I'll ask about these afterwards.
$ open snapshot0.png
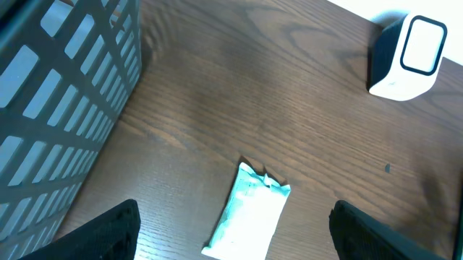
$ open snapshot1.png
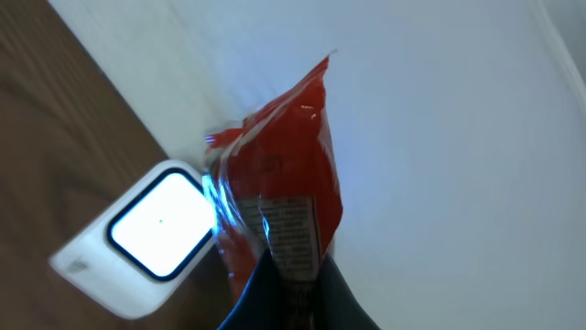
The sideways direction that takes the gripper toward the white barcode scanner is left.
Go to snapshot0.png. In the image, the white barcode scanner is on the right.
